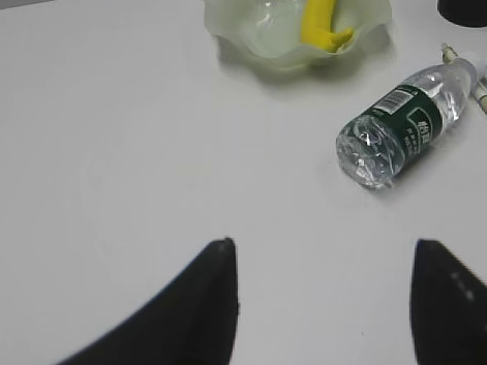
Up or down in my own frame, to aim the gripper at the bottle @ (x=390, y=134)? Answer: down
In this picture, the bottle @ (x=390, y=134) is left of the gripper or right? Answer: right
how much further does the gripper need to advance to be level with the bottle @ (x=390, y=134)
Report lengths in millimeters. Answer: 283
